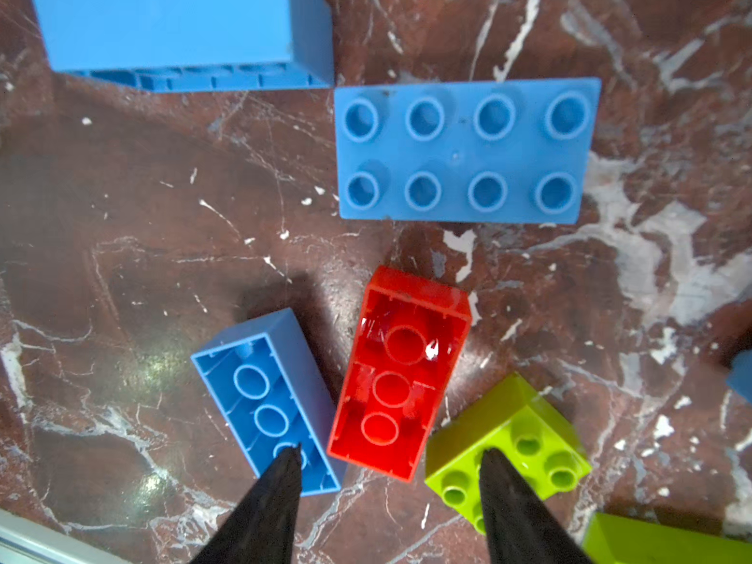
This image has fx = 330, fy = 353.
A tight bounding box around the blue brick @ [258, 367] must grow to also include the red lego @ [415, 319]. Which side edge has to be pushed outward, the right or left one?
right
Taking x as the pixel column, increasing rightward, which object would argmax over x return: the red lego @ [415, 319] or the blue brick @ [258, 367]?
the red lego
